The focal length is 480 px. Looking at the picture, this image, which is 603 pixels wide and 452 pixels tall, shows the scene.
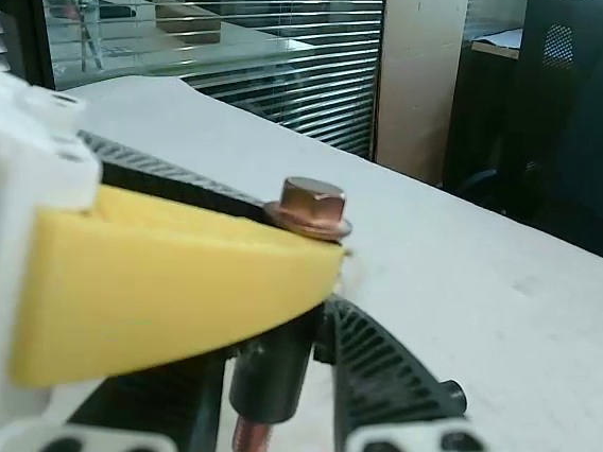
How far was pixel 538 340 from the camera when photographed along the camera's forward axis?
32.3 cm

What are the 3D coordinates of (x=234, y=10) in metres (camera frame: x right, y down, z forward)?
(-0.138, -0.444, 0.984)

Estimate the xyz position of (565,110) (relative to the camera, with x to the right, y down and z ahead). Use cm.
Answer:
(26.0, -11.4, 47.6)

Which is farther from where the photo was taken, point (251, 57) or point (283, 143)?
point (251, 57)

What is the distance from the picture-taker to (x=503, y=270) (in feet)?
1.285

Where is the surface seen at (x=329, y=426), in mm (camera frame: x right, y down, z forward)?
(14, 101, 243)

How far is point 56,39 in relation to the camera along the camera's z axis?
30.67 inches

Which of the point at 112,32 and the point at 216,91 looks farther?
the point at 216,91

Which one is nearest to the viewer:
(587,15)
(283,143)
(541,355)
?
(541,355)

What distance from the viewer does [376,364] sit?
0.321 ft

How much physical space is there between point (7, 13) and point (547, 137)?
0.697 meters

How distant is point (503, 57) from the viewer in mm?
1689

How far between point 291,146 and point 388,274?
0.818 ft

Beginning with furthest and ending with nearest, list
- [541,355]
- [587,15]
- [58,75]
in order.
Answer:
[58,75], [587,15], [541,355]

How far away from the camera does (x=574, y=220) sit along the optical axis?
46.7cm

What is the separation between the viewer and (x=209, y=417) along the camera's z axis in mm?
92

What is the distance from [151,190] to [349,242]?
0.311m

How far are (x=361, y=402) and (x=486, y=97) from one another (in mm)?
1872

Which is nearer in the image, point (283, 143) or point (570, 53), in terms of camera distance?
point (570, 53)

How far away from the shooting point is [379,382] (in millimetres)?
92

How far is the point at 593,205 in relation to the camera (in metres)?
0.452

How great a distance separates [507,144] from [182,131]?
402 mm

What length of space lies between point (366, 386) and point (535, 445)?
209 millimetres
